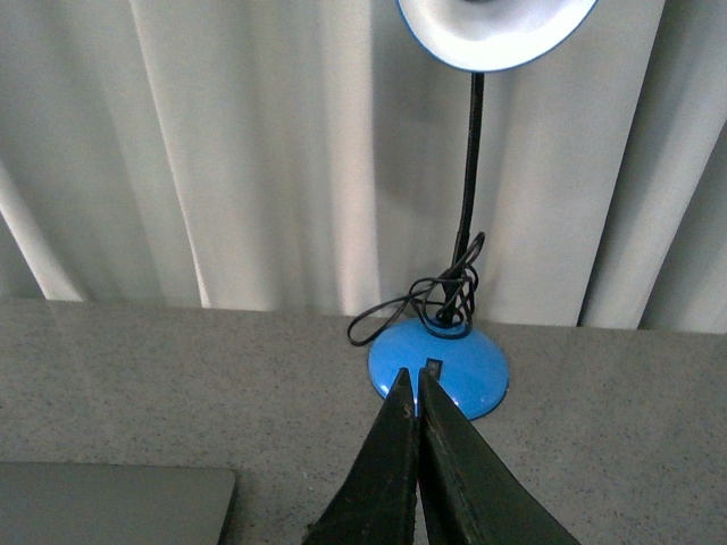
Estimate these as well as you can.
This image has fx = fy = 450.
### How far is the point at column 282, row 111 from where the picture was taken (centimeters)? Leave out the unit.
45.1

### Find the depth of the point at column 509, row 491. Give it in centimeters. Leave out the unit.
6.6

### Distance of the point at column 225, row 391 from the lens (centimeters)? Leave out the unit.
43.0

